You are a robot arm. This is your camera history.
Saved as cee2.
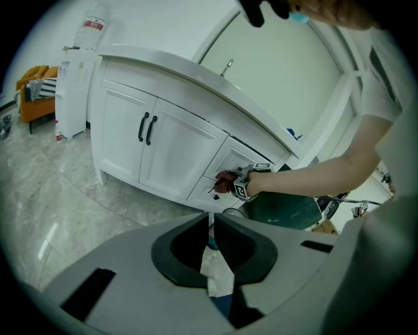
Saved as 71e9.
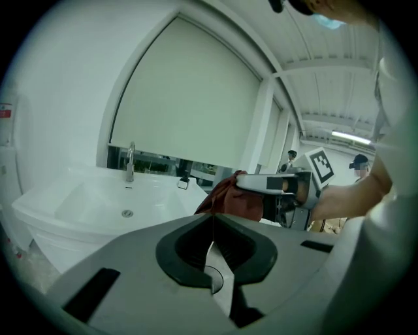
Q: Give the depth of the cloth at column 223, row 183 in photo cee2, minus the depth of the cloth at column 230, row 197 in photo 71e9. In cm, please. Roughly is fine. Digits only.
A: 27
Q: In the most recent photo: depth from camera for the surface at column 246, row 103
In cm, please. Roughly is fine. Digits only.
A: 116
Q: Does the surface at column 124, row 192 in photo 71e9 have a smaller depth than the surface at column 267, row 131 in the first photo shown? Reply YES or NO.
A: NO
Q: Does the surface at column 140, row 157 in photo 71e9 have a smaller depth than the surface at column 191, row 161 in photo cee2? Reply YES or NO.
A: NO
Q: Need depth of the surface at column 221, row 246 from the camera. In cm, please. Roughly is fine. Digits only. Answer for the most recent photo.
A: 9
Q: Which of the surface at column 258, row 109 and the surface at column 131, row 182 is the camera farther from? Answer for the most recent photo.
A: surface at column 258, row 109
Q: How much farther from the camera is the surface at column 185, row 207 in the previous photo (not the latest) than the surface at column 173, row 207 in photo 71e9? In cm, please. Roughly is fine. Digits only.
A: 15
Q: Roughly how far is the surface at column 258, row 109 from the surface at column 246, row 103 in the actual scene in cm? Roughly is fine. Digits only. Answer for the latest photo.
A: 22
